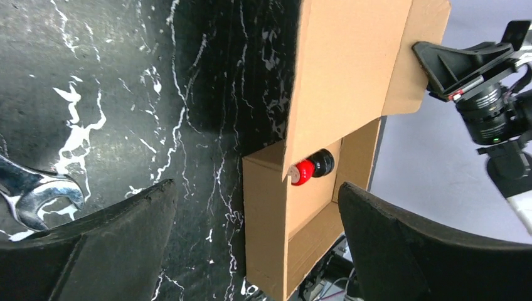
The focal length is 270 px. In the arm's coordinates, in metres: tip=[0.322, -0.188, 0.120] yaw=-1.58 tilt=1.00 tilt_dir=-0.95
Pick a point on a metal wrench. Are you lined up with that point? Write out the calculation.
Metal wrench: pixel (34, 194)
Where the gripper would land if lowered straight down: (153, 146)
Offset right in the picture ≈ -0.077 m
Offset up in the picture ≈ -0.008 m
Picture right, in the arm's axes = (cos(yaw), sin(yaw)) = (cos(-1.58), sin(-1.58)) = (-0.009, -1.000)
Picture up, in the arm's axes = (-sin(yaw), cos(yaw)) = (1.000, -0.009)
Move = offset right × picture right + offset up × picture up = -0.077 × (-0.009, -1.000) + (-0.008) × (1.000, -0.009) = (-0.007, 0.077) m
Target = tip + move = (0.322, -0.188) + (-0.007, 0.077) = (0.315, -0.111) m
Distance to move = √((-0.007)² + 0.077²) = 0.077 m
Lined up (within 0.02 m)? 0.077 ≥ 0.02, so no
